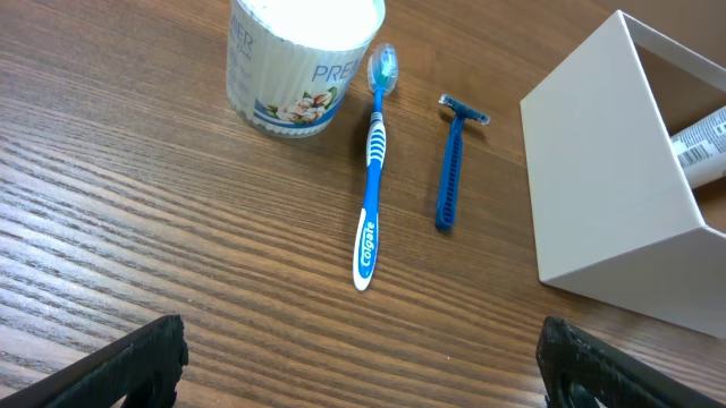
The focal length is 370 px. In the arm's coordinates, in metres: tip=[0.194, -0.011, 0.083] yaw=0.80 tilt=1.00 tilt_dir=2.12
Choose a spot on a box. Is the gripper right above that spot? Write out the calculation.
Box: pixel (631, 237)
Where the gripper would land: (287, 366)
Error right in the image: about 0.170 m
Error up in the image: about 0.066 m
Image right, in the arm's axes = (cos(yaw), sin(yaw)) = (cos(0.80), sin(0.80)) = (0.697, 0.717)
Image up, in the arm's axes = (-sin(yaw), cos(yaw)) = (-0.717, 0.697)
Move = error right * image right + error up * image up = 0.170 * (0.697, 0.717) + 0.066 * (-0.717, 0.697) = (0.071, 0.168) m
Target = tip + move = (0.194, -0.011) + (0.071, 0.168) = (0.265, 0.157) m
Length of the move = sqrt(0.071^2 + 0.168^2) = 0.182 m
Lined up (within 0.02 m)? 0.182 >= 0.02, so no
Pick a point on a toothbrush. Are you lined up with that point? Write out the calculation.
Toothbrush: pixel (383, 61)
Where the gripper would land: (287, 366)
Error right in the image: about 0.045 m
Error up in the image: about 0.207 m
Image right, in the arm's axes = (cos(yaw), sin(yaw)) = (cos(0.80), sin(0.80)) = (0.697, 0.717)
Image up, in the arm's axes = (-sin(yaw), cos(yaw)) = (-0.717, 0.697)
Move = error right * image right + error up * image up = 0.045 * (0.697, 0.717) + 0.207 * (-0.717, 0.697) = (-0.117, 0.177) m
Target = tip + move = (0.194, -0.011) + (-0.117, 0.177) = (0.077, 0.166) m
Length of the move = sqrt((-0.117)^2 + 0.177^2) = 0.212 m
Lined up (within 0.02 m)? 0.212 >= 0.02, so no
